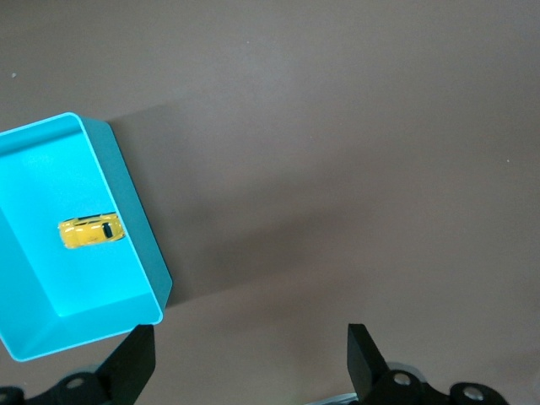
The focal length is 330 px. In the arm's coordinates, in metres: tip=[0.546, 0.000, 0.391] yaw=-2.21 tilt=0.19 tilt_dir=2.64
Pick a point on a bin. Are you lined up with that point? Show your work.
Bin: pixel (131, 203)
Where the gripper would land: (259, 178)
Offset right in the image ≈ -0.195 m
Offset up in the image ≈ -0.022 m
Image right, in the arm's axes = (cos(yaw), sin(yaw)) = (cos(-2.21), sin(-2.21)) = (-0.597, -0.803)
Image up, in the arm's axes = (-sin(yaw), cos(yaw)) = (0.803, -0.597)
Move = offset right × image right + offset up × image up = -0.195 × (-0.597, -0.803) + (-0.022) × (0.803, -0.597) = (0.099, 0.170) m
Goal = tip + move = (0.546, 0.000) + (0.099, 0.170) = (0.645, 0.170) m
Length of the move = √(0.099² + 0.170²) = 0.197 m
Lined up (within 0.02 m)? 0.197 ≥ 0.02, so no
